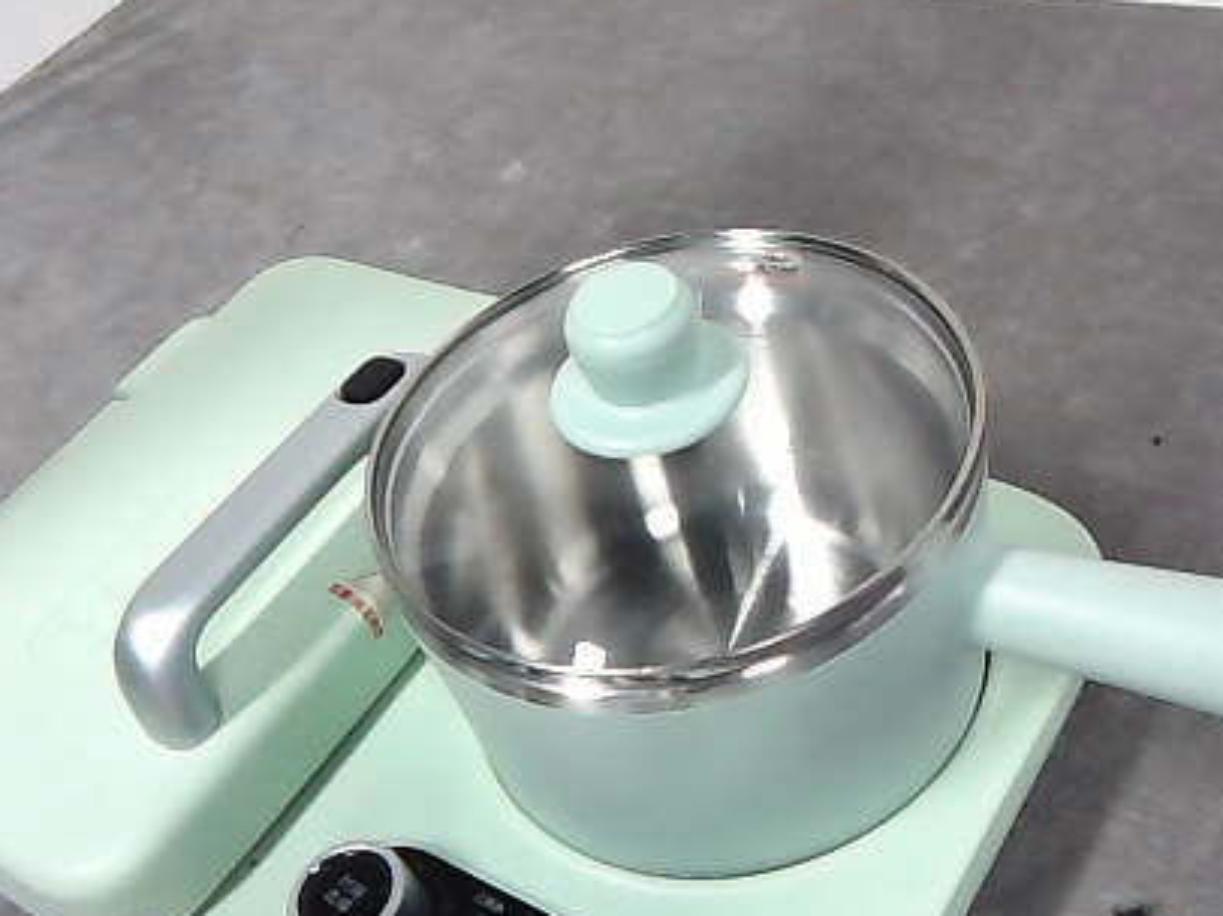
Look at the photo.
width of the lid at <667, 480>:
4 inches.
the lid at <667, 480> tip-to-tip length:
6 inches.
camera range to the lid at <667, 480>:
13 inches.
